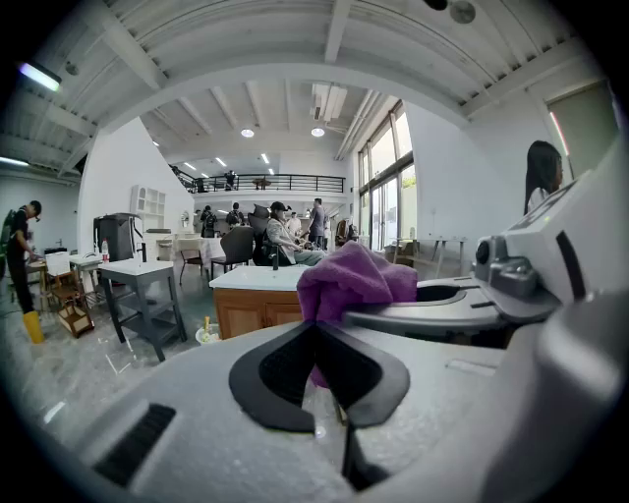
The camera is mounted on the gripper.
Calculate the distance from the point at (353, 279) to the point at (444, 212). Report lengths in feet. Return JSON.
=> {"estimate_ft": 9.0}
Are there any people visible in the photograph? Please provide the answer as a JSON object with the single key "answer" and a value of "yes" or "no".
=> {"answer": "yes"}
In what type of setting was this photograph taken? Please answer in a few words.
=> A spacious indoor workspace
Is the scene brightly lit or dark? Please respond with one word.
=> Bright
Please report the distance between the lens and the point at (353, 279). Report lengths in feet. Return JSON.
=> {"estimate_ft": 0.3}
